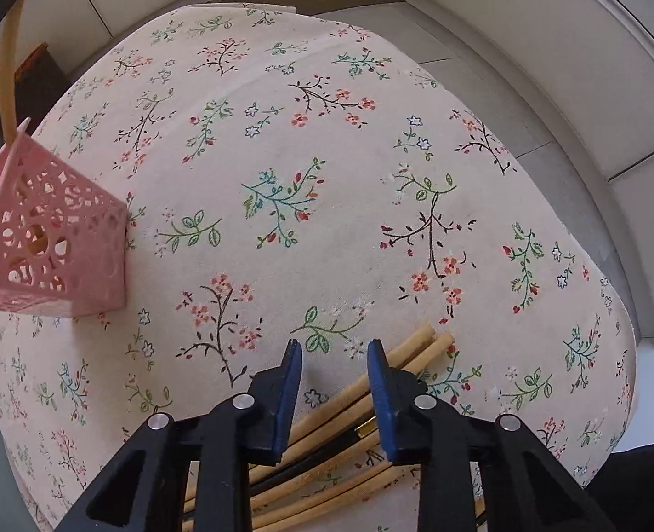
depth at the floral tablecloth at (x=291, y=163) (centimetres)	15.3
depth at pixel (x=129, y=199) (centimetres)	15.3
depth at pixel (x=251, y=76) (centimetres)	17.0
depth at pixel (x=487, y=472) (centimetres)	5.6
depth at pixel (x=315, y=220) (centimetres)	14.6
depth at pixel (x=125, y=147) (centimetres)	16.2
